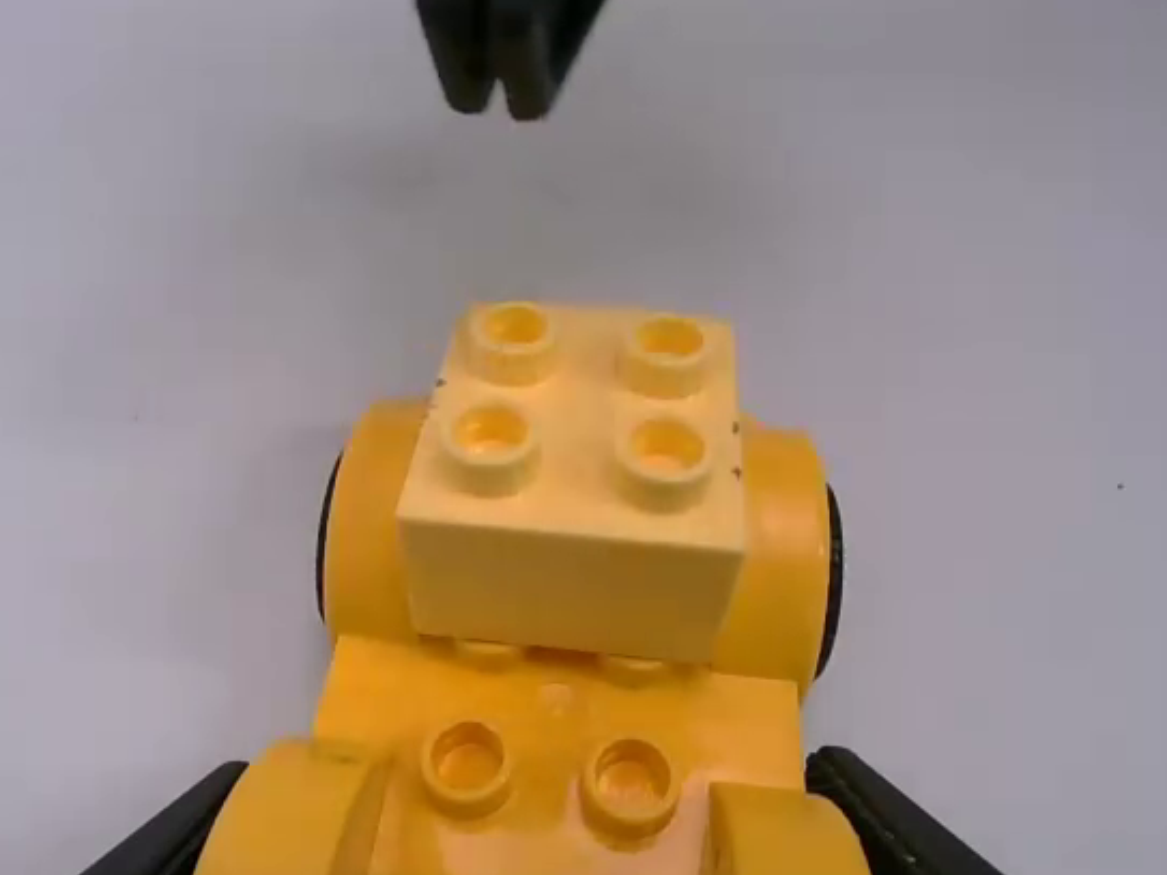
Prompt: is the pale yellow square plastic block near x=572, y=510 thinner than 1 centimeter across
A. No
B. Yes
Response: A.

